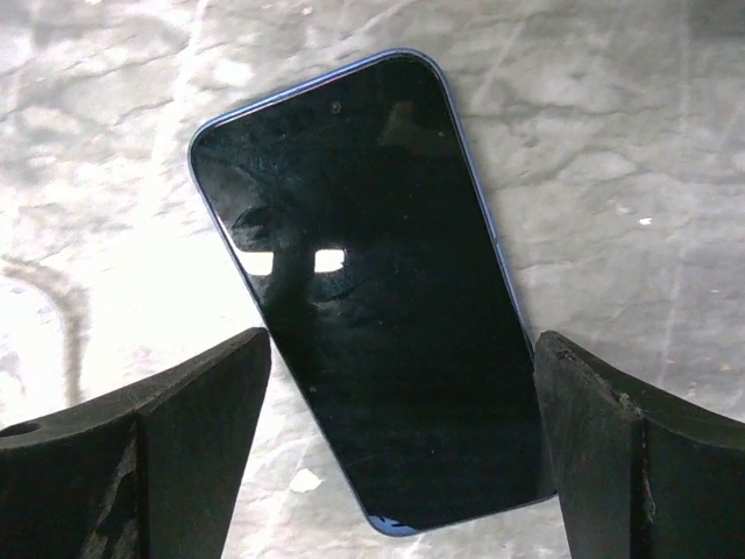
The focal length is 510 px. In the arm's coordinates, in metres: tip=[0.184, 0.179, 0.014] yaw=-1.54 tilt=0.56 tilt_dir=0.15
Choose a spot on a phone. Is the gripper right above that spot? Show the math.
Phone: pixel (334, 175)
Spot straight below the gripper: (403, 332)
Offset right in the image ≈ -0.019 m
Offset up in the image ≈ 0.048 m
Image right, in the arm's axes = (cos(yaw), sin(yaw)) = (cos(-1.54), sin(-1.54)) = (0.031, -1.000)
Image up, in the arm's axes = (-sin(yaw), cos(yaw)) = (1.000, 0.031)
Move = offset right * image right + offset up * image up = -0.019 * (0.031, -1.000) + 0.048 * (1.000, 0.031) = (0.047, 0.020) m
Target = tip + move = (0.184, 0.179) + (0.047, 0.020) = (0.231, 0.199) m
Distance to move = sqrt(0.047^2 + 0.020^2) = 0.051 m
Lined up (within 0.02 m)? 0.051 >= 0.02, so no
